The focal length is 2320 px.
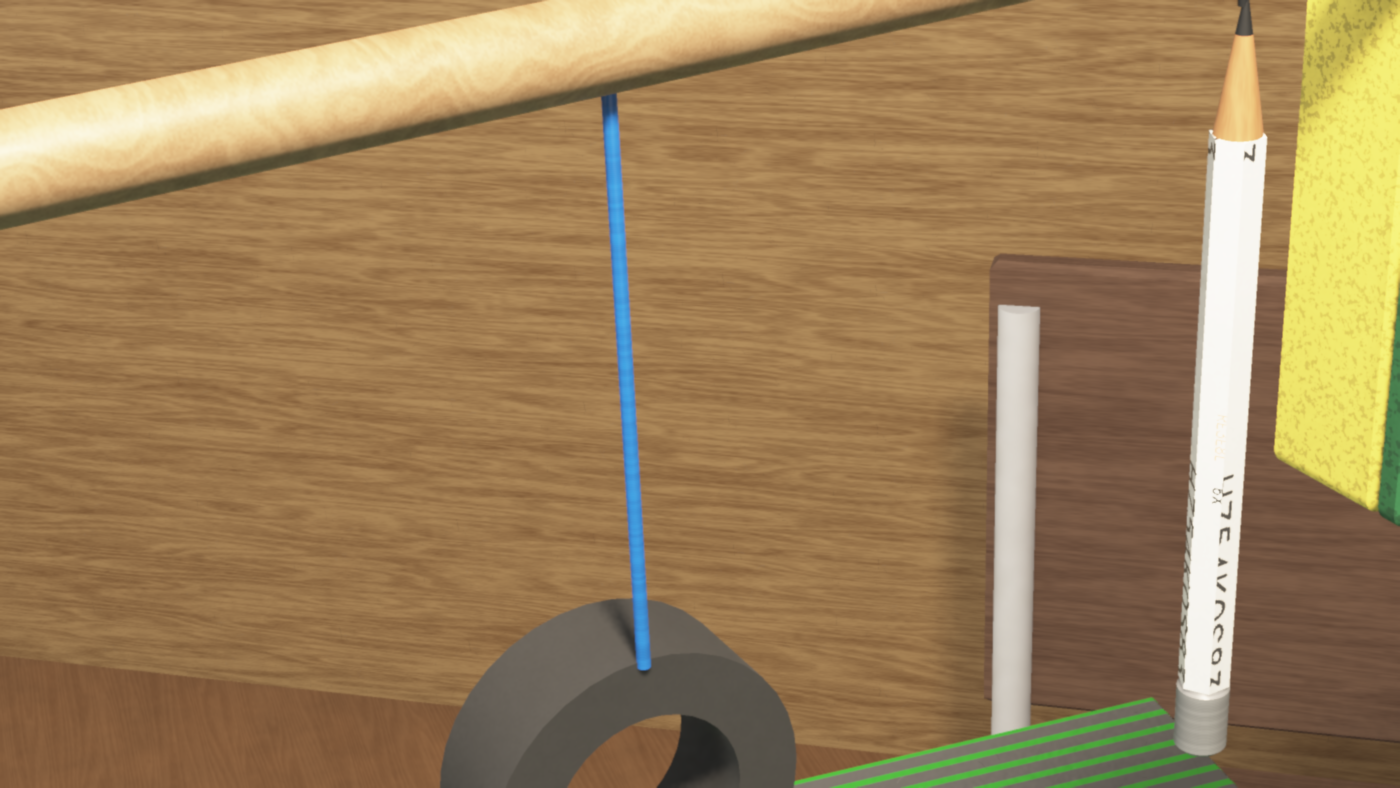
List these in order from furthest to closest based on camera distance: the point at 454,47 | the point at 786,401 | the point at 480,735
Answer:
the point at 786,401 → the point at 480,735 → the point at 454,47

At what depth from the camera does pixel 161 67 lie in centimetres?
236.3

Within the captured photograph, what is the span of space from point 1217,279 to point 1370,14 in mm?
61

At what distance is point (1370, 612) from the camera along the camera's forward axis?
1.58 meters

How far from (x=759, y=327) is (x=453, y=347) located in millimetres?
333

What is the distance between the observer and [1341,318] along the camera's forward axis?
42.1cm

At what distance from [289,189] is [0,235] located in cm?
35.4

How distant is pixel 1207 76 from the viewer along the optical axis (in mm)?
2097

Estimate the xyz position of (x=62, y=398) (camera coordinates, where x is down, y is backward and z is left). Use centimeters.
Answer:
(0.5, -257.6, 70.8)

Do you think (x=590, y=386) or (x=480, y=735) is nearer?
(x=480, y=735)

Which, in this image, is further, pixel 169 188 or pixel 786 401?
pixel 786 401

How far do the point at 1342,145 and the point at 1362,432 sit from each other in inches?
2.10

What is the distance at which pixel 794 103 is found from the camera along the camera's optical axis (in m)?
2.21

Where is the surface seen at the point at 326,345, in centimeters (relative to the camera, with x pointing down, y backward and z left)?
(-5.1, -245.9, 39.6)

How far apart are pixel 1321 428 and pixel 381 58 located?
0.22 m

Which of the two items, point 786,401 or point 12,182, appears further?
point 786,401

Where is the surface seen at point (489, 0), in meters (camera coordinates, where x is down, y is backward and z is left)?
(-0.380, -2.240, 0.203)

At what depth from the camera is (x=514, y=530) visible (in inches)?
98.47

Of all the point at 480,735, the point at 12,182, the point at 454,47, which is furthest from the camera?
the point at 480,735

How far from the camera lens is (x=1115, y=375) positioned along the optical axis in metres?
1.55

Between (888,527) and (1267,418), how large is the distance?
87.6 cm

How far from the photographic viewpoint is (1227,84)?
35.9cm

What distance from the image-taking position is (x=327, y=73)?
0.28m
